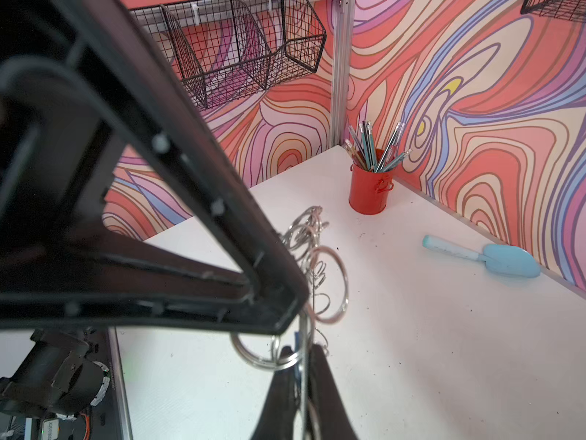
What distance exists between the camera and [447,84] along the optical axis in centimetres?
51.3

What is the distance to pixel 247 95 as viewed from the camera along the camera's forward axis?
0.608 meters

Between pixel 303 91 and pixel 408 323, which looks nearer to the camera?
pixel 408 323

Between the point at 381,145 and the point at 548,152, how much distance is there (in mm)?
361

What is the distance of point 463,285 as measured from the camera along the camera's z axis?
458 millimetres

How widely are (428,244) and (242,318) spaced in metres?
0.520

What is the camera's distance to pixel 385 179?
0.526 m

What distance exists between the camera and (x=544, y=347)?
0.380 metres

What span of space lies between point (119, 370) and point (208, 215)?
0.493 meters

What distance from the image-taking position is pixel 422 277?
1.557 ft

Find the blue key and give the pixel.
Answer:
(296, 343)

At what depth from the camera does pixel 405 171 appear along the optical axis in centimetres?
68.1

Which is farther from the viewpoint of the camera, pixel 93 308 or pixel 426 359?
pixel 426 359

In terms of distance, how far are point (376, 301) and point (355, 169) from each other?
0.264 metres

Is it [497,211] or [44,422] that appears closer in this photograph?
[44,422]

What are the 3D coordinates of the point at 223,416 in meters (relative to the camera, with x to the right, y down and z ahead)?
(-0.099, 0.263, 0.353)

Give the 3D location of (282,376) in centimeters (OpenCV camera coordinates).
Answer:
(-0.3, 4.5, 7.6)

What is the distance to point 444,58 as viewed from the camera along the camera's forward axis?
49.8 cm
